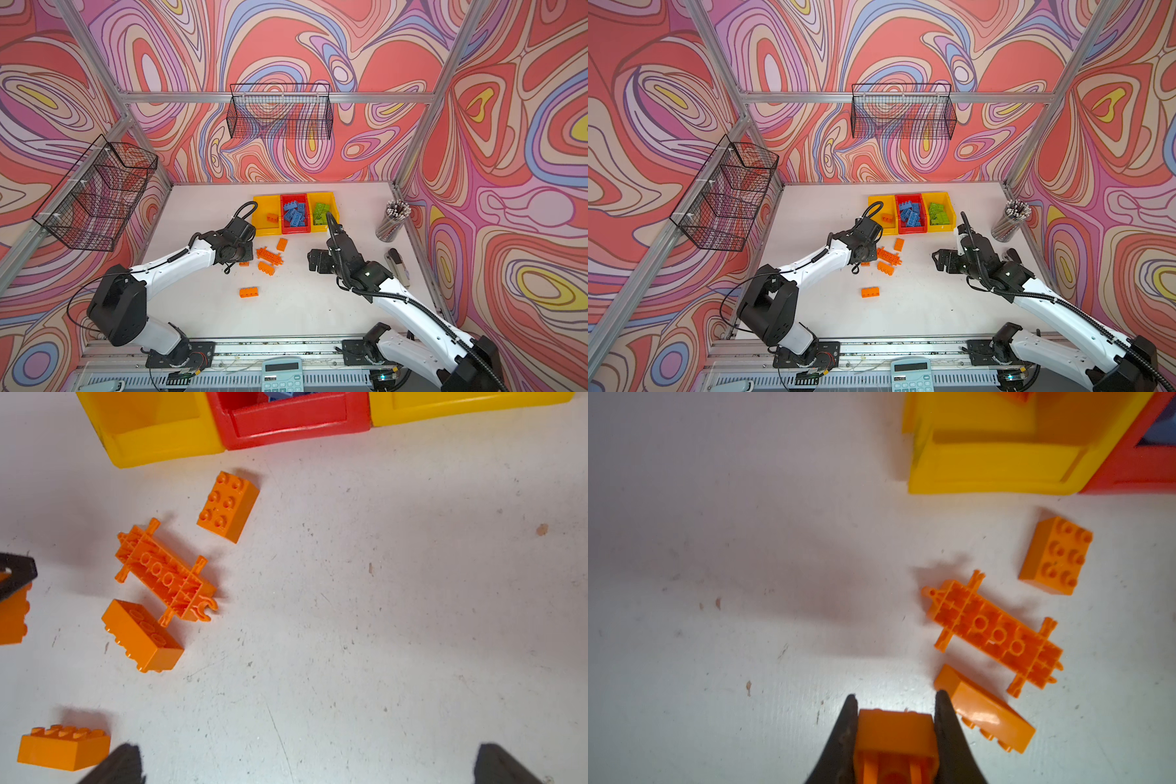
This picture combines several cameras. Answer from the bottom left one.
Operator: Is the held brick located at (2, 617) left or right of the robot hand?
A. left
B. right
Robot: A. left
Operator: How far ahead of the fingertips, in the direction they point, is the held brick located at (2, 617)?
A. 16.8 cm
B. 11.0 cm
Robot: A. 16.8 cm
